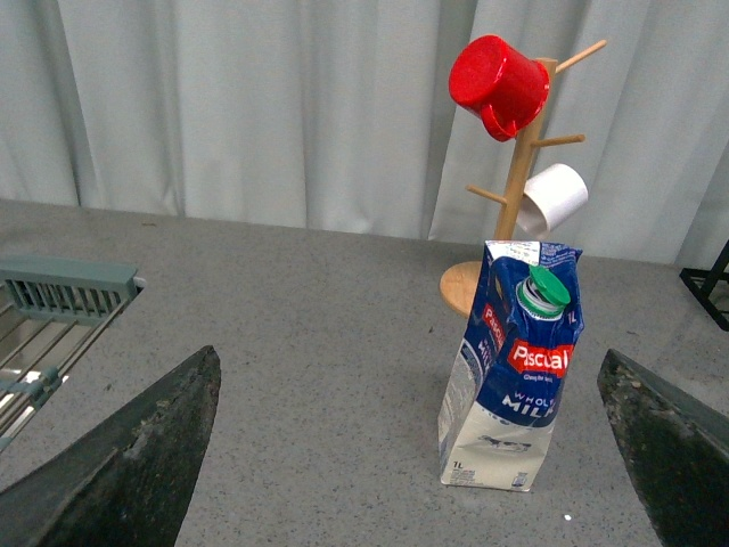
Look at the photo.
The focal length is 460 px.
Prompt: If this photo were printed and then turned round through a full circle, which side would the milk be on, right or left?
Response: Right.

Prompt: When a scanner sweeps this picture from top to bottom, does it reach the milk earlier than the red cup?
Response: No.

Prompt: If paint floods the photo upward from the bottom, does the red cup stay clear of it longer than the milk?
Response: Yes.

Prompt: For the quickest grab of the milk, should the gripper parked at the left or right edge of the picture be used?
Response: Right.

Prompt: If the robot grabbed at the view's centre and missed the red cup, on which side of the red cup did that attempt land, right or left?
Response: Left.

